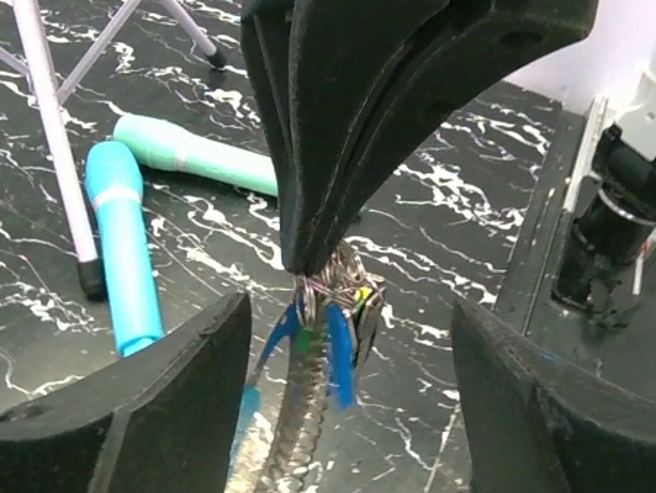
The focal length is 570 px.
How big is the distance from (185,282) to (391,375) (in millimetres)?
178

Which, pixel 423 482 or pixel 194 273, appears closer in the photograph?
pixel 423 482

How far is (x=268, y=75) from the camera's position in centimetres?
15.6

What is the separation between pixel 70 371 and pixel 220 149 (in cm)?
22.8

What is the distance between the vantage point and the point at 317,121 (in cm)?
12.9

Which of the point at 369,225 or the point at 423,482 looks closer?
the point at 423,482

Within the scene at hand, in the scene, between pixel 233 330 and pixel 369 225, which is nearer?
pixel 233 330

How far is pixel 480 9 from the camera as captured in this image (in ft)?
0.302

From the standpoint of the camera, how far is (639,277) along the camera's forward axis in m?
0.532

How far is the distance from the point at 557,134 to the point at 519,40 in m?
0.648

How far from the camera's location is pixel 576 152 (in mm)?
670

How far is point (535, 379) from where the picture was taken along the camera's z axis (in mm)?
88

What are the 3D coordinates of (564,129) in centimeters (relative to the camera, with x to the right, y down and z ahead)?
(29.9, -14.8, 70.3)

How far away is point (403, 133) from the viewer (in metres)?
0.135

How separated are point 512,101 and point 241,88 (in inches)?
13.50

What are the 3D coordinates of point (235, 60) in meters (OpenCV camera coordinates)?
(-0.112, -0.225, 0.693)

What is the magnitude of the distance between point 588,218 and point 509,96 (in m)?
0.257

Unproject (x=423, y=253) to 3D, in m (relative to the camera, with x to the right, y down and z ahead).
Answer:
(0.087, 0.006, 0.518)

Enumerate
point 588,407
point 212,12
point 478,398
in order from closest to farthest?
point 588,407 → point 478,398 → point 212,12

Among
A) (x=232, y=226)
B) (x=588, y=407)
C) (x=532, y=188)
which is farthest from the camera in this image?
(x=532, y=188)

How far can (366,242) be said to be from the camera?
517 millimetres

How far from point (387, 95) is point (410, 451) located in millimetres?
321

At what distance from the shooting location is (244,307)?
5.60 inches
